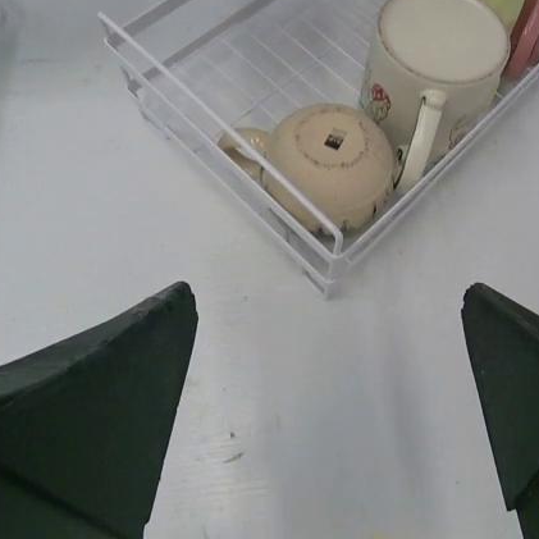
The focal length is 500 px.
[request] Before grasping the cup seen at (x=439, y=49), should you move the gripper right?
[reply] Yes.
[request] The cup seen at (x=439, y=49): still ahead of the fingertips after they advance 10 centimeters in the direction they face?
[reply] Yes.
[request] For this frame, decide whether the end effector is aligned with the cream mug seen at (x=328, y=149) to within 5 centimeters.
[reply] No.
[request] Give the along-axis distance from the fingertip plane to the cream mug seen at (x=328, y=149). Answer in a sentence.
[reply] Depth-wise, along the approach, the cream mug seen at (x=328, y=149) lies in front of the fingers by 0.179 meters.
